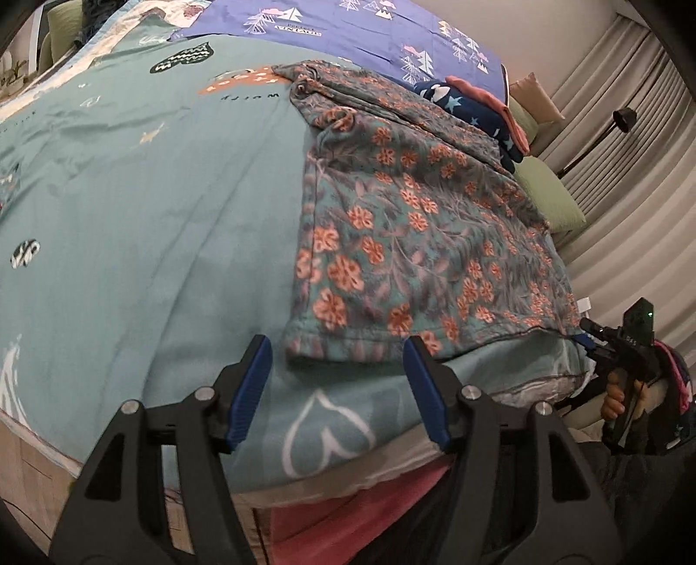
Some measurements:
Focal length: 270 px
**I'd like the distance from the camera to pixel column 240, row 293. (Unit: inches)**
4.8 in

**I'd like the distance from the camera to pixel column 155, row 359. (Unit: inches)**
3.7 in

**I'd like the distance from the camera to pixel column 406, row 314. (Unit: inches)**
5.6 in

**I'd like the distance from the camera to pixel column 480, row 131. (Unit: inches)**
17.7 in

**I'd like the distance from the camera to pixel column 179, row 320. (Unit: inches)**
4.1 in

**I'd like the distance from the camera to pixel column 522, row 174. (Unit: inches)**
44.5 in

